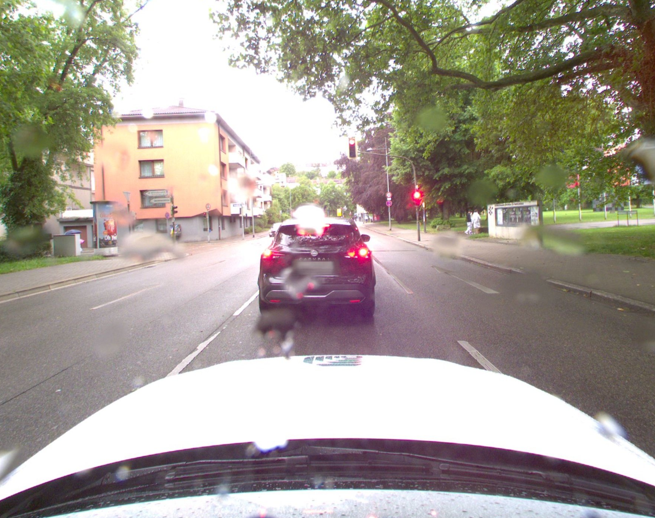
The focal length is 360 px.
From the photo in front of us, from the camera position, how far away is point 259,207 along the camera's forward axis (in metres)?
54.6

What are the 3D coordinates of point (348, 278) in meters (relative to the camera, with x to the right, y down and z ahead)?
(0.29, 0.26, 5.28)

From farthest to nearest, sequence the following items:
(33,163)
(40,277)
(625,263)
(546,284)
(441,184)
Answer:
(441,184), (33,163), (40,277), (625,263), (546,284)

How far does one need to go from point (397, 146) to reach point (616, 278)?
25.3 metres

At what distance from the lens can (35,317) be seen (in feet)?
22.8

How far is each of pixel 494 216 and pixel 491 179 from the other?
9536 millimetres

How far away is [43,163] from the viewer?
16814 mm

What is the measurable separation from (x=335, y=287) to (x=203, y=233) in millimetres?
31645

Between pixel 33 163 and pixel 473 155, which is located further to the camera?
pixel 473 155

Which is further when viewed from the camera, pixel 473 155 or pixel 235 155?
pixel 235 155

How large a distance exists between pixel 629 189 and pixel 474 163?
39.5ft

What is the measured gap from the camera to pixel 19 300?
911 cm

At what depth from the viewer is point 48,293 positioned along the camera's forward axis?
985 cm

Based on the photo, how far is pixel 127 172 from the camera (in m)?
33.0

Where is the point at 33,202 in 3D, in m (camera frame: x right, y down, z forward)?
(-14.06, -2.68, 17.08)

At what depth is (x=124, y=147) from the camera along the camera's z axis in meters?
32.7

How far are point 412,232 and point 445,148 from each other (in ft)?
26.7

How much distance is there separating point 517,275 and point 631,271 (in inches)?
92.0

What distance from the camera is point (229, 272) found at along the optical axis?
451 inches

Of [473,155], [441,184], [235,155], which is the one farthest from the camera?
[235,155]

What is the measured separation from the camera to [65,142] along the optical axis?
582 inches

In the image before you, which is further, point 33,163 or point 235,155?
point 235,155

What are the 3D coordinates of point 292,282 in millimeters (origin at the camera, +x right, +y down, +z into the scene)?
(-509, 321, 5286)
